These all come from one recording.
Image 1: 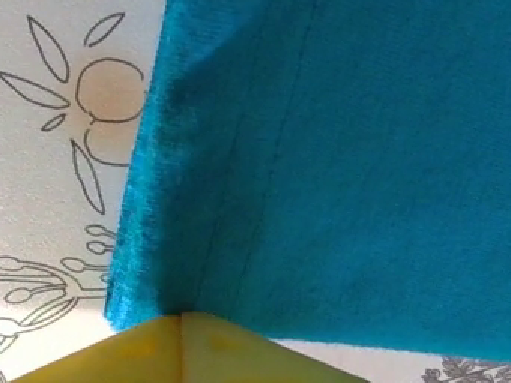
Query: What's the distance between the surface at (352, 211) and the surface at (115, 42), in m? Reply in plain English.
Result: The distance is about 0.05 metres.
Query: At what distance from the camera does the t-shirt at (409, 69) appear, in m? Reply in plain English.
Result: About 0.09 metres from the camera.
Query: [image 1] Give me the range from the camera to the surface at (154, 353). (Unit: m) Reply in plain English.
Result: I'd estimate 0.08 metres.
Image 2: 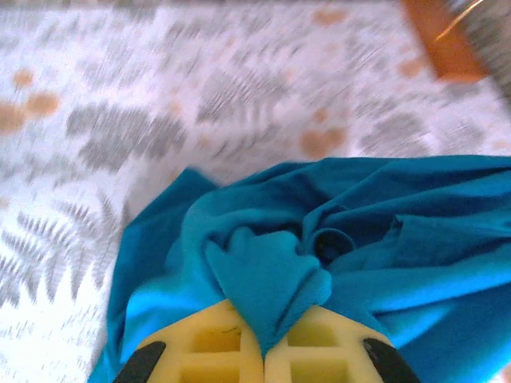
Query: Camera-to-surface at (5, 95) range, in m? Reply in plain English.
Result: The surface at (5, 95) sits about 0.33 metres away.
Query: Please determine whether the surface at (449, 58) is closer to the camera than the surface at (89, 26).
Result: Nope.
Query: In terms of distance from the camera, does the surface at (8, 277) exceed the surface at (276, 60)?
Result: Nope.
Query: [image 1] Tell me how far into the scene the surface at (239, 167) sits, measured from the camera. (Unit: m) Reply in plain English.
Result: 0.09 metres, roughly.
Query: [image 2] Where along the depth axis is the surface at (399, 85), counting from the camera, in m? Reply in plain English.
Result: The surface at (399, 85) sits about 0.54 metres away.
